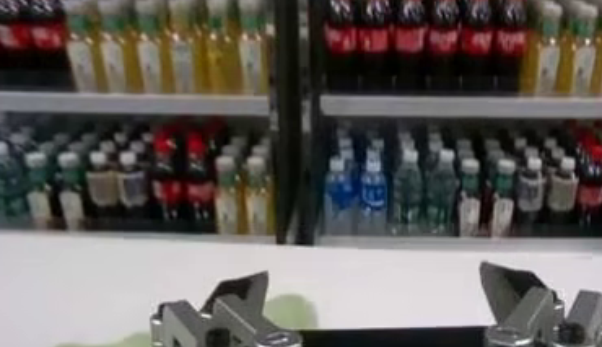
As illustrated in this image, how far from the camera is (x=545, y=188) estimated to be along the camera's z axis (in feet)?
3.902

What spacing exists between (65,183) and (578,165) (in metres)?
1.181

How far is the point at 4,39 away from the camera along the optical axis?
1.208 metres

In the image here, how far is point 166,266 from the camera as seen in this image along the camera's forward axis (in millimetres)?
454

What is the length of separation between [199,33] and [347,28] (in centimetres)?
31.7

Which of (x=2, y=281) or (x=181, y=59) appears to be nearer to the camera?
(x=2, y=281)

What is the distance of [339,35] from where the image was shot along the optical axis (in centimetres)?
111.6

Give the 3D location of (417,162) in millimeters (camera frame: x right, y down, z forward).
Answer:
(273, -27, 1235)

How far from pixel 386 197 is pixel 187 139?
0.480 meters

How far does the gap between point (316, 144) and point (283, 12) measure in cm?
28.5

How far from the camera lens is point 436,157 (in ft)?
3.939

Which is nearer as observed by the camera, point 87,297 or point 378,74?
point 87,297

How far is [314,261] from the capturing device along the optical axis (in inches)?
17.67

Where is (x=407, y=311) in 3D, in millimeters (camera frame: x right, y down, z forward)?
(78, 100, 387)

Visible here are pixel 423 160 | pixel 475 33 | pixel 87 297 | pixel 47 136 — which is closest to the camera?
pixel 87 297

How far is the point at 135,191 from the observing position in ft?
4.250

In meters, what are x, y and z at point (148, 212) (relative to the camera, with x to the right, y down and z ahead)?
(-0.353, 0.091, 1.323)

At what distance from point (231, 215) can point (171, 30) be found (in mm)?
432

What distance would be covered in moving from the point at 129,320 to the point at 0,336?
8.2cm

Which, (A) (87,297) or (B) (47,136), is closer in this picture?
(A) (87,297)

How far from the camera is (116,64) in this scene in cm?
119.9

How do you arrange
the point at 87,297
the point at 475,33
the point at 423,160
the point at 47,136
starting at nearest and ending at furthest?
the point at 87,297 < the point at 475,33 < the point at 423,160 < the point at 47,136

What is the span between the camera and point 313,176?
46.05 inches
